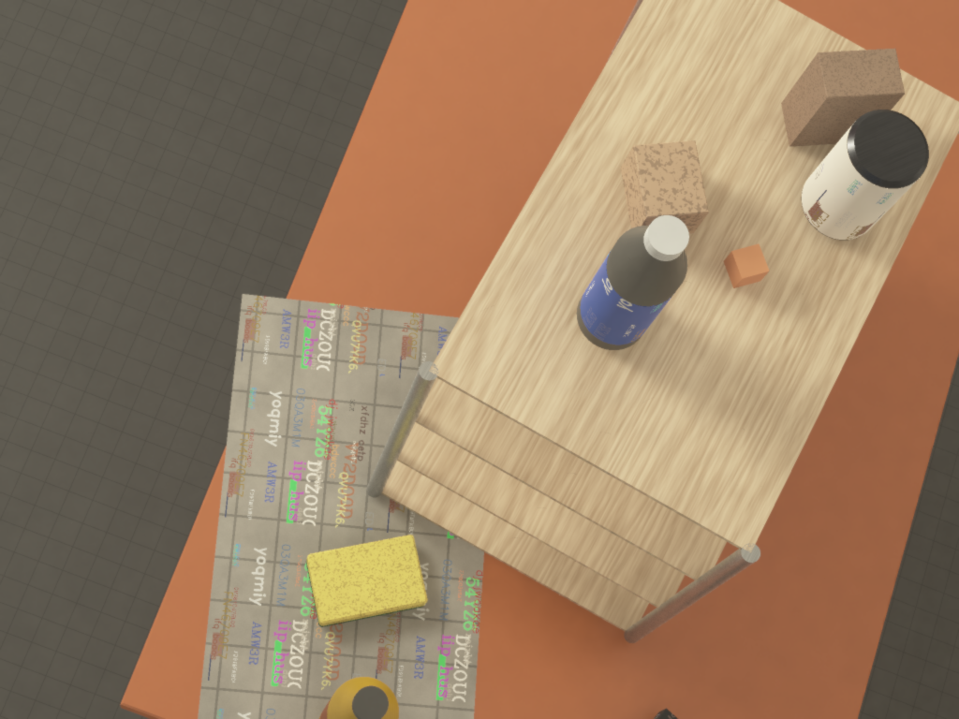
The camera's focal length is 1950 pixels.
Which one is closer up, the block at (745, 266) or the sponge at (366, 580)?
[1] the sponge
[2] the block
[2] the block
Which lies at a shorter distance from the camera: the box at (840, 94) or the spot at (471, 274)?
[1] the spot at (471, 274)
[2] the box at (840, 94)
[2] the box at (840, 94)
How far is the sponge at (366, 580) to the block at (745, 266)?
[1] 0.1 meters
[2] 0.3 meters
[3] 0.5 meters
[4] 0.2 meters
[3] 0.5 meters
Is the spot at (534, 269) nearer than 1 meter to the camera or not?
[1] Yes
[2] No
[2] No
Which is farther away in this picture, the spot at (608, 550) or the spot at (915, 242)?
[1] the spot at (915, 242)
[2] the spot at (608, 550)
[1] the spot at (915, 242)
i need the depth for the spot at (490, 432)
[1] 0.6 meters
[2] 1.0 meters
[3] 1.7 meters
[3] 1.7 meters
